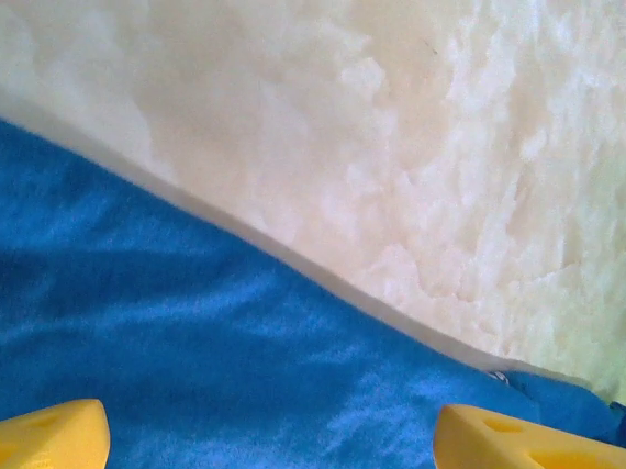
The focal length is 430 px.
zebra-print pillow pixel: Can't see any zebra-print pillow
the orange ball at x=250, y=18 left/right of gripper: Not in frame
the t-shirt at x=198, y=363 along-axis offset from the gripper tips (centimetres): 4
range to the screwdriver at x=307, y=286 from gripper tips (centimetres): No screwdriver in this image
